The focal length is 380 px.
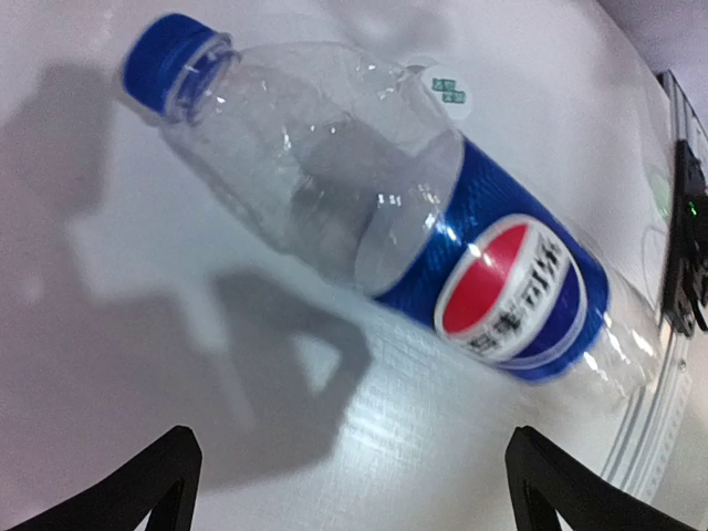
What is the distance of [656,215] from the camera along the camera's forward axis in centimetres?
23.7

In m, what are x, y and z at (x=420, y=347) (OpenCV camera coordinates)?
(0.028, 0.036, 0.149)

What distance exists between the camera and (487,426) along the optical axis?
158 millimetres

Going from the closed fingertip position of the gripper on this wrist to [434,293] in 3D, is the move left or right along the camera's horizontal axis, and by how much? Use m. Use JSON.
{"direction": "right", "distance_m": 0.022}

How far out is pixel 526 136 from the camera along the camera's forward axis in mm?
183

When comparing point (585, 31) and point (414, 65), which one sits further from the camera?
point (585, 31)

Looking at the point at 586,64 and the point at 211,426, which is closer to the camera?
the point at 211,426

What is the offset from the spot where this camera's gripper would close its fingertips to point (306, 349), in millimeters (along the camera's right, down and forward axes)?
(-16, -20, 41)

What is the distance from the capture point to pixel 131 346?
0.368 feet

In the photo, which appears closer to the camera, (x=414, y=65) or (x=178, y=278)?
(x=178, y=278)

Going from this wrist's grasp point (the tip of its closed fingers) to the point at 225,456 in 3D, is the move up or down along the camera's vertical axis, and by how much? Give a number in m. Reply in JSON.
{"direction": "down", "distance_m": 0.019}

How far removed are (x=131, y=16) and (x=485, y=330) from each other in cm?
18.3

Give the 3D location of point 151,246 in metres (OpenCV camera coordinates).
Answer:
(-0.069, -0.005, 0.118)

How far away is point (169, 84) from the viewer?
0.287ft

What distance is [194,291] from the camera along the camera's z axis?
0.12 meters

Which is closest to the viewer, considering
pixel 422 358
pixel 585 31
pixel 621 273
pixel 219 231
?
pixel 219 231

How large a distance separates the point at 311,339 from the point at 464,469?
0.10 meters

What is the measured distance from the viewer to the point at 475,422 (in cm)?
15.5

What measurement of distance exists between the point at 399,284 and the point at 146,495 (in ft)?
0.27

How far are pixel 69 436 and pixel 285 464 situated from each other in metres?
0.08

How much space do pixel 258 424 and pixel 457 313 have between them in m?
0.08

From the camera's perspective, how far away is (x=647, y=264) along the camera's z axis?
22.3 centimetres

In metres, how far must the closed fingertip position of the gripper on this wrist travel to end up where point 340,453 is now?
0.05

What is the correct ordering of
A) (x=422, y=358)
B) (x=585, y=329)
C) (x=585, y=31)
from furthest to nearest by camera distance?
1. (x=585, y=31)
2. (x=422, y=358)
3. (x=585, y=329)

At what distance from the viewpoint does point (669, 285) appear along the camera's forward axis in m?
0.23

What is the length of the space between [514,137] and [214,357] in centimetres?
17.7

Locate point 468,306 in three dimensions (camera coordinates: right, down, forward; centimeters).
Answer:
(3.2, 1.3, 9.8)
